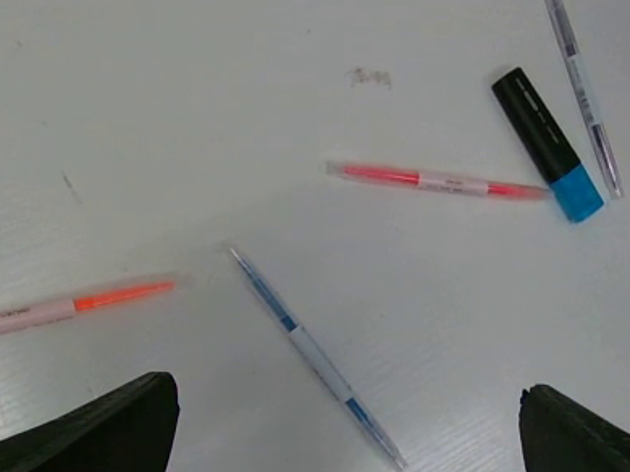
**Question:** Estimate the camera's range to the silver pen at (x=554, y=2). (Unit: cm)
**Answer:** about 42.4 cm

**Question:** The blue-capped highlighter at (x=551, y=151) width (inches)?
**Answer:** about 1.0 in

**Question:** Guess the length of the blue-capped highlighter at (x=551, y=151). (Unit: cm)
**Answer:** about 10.4 cm

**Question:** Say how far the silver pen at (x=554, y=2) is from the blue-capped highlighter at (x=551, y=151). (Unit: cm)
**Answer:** about 11.0 cm

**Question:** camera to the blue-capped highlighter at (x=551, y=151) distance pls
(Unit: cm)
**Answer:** about 40.0 cm

